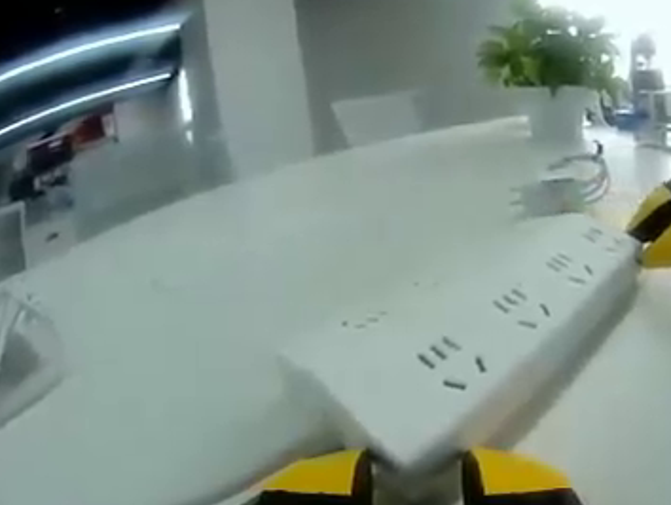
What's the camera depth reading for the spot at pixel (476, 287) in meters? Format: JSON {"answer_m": 0.167}
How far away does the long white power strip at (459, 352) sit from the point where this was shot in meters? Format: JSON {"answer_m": 0.134}
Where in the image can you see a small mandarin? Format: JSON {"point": null}
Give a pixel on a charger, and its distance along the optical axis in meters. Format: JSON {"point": [544, 194], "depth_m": 0.317}
